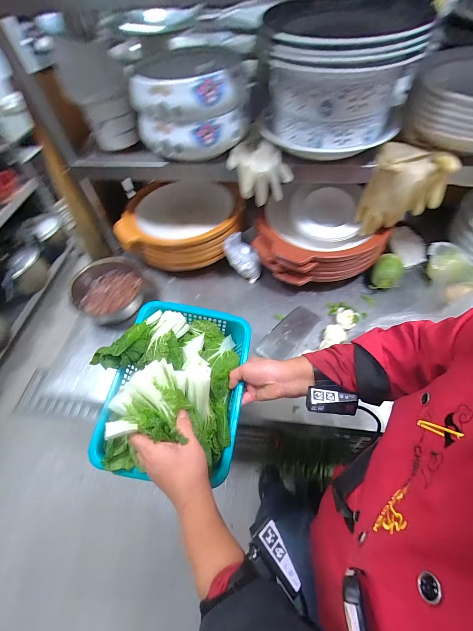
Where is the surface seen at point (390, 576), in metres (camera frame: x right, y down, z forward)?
(0.101, 0.171, 0.177)

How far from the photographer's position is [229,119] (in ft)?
1.920

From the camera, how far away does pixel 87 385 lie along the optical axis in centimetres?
65.8

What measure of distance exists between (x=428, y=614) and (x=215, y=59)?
1.016 meters

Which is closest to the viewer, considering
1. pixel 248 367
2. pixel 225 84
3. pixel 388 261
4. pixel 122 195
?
pixel 248 367

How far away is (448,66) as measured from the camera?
608 millimetres

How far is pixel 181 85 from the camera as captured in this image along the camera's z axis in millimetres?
503

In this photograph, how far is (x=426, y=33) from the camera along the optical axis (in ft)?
1.497

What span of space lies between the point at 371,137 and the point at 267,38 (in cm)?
27.5

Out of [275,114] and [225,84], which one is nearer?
[225,84]

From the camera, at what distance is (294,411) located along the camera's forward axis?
61.0cm

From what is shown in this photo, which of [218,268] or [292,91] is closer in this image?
[292,91]

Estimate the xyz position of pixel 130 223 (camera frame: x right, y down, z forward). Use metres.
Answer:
(-0.307, -0.264, 0.777)

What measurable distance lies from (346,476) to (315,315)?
18.46 inches

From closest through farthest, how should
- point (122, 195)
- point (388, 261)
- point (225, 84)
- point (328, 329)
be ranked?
point (225, 84) → point (328, 329) → point (388, 261) → point (122, 195)

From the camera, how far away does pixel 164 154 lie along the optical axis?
62.7 centimetres

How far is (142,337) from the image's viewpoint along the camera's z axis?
0.465 meters

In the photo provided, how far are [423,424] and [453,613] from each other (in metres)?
0.135

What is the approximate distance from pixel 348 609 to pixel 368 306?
72.3cm

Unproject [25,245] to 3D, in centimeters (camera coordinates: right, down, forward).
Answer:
(-132.4, -43.8, 168.7)

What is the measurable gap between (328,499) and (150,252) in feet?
2.327

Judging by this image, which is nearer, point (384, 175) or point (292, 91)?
point (292, 91)

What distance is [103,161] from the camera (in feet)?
2.282
